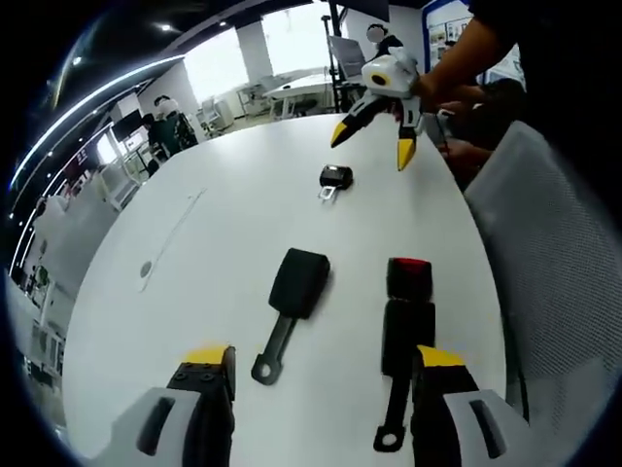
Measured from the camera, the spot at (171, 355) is twenty centimetres away.
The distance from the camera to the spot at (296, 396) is seventeen centimetres.
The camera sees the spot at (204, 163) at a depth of fifty-five centimetres.
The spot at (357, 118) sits twenty-eight centimetres from the camera.
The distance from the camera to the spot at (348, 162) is thirty-nine centimetres.
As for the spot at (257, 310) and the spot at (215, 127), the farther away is the spot at (215, 127).
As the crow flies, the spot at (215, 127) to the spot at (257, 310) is four hundred forty-three centimetres.
